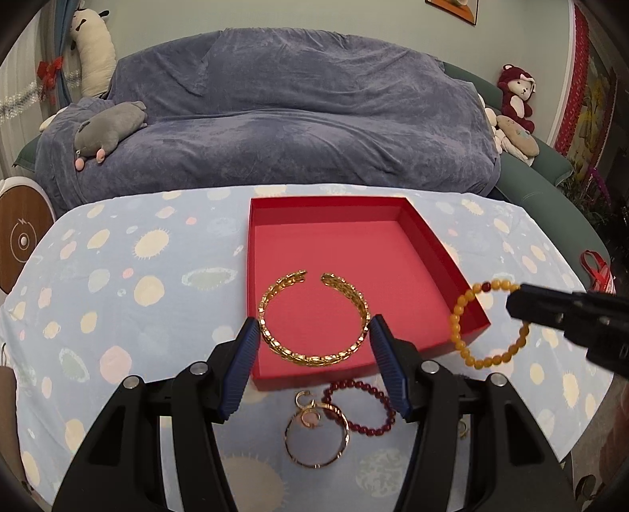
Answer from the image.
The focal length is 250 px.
<question>I need the actual distance from the blue-grey cover at 293,116 to the red tray at 417,232, not the on-screen one. I need it in inches. Digits only.</question>
<answer>33.2</answer>
<question>How long would a straight line from the surface at 266,75 to the surface at 117,246 be? I need it in inches. Digits only.</question>
<answer>42.3</answer>
<question>Taking depth into account, what's the distance between the surface at 227,110 and the surface at 363,128? I need it in inches. Digits only.</question>
<answer>25.8</answer>
<question>What distance separates the surface at 303,293 from the surface at 433,271? I need it in inches. Digits only.</question>
<answer>7.1</answer>
